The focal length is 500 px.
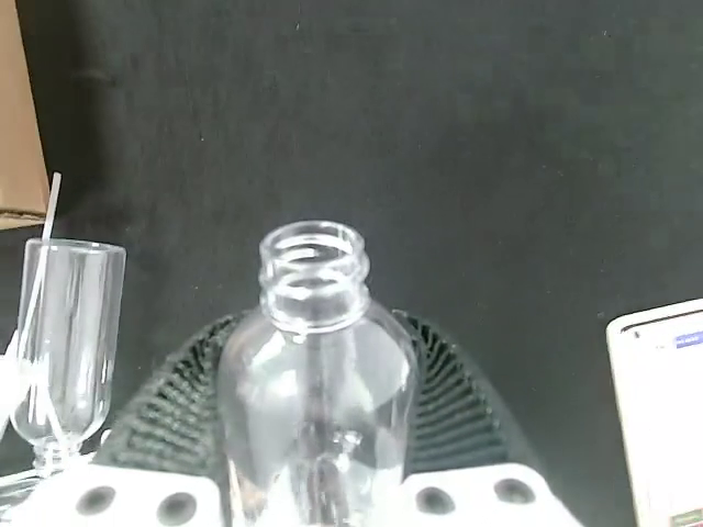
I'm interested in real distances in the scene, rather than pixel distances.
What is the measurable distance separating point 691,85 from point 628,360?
0.159 m

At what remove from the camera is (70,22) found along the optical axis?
0.245m

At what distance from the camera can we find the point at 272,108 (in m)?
0.257

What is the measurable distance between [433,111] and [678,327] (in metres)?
0.185

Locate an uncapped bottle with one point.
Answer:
(312, 276)

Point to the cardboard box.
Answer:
(12,120)

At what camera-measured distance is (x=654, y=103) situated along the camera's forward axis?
27.7 cm

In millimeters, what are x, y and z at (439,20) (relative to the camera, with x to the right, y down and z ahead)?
(49, -123, 261)

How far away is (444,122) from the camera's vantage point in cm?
26.8

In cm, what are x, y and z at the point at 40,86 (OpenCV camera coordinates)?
(-15.0, -8.4, 24.5)

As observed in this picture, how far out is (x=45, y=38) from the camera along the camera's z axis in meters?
0.244

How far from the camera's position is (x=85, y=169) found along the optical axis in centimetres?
25.0

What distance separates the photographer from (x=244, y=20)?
9.94 inches

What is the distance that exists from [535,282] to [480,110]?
10.0 centimetres

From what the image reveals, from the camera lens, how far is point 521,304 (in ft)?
0.916

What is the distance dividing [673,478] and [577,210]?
0.163 metres
